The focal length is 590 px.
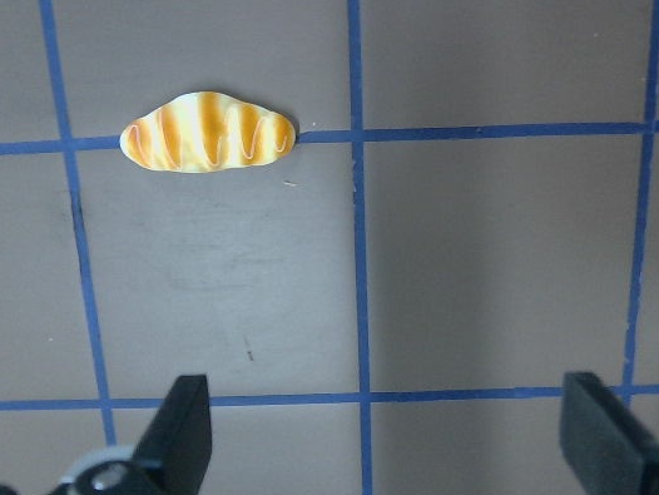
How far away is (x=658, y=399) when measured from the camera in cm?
52.3

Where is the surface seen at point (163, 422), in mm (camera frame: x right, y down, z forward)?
(-33, 35, 117)

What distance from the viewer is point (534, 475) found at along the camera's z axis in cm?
54.8

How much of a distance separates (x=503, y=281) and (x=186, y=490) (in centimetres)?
42.3

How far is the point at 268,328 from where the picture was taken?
0.526m

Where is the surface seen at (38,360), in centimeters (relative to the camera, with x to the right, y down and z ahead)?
(-26.8, 10.4, 54.6)

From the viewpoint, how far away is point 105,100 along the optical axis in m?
0.483

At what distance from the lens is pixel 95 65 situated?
1.564 ft

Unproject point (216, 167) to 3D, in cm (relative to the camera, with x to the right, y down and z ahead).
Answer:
(-9.1, -6.4, 47.2)

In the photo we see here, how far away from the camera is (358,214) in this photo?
496 millimetres

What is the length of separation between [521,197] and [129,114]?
1.089ft

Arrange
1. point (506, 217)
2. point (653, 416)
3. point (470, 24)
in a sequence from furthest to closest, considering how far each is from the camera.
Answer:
1. point (653, 416)
2. point (506, 217)
3. point (470, 24)

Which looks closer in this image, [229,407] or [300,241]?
[300,241]

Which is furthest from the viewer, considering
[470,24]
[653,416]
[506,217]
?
[653,416]

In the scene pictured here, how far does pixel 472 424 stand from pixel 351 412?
4.42 inches

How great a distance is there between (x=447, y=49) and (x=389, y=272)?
18.9 cm

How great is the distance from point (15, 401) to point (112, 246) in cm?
18.5

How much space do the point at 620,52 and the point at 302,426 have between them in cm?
42.0

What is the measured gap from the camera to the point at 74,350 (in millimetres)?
541

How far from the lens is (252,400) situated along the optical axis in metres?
0.544

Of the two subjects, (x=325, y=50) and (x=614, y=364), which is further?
(x=614, y=364)

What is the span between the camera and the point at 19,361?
547mm

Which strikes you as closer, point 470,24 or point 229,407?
point 470,24
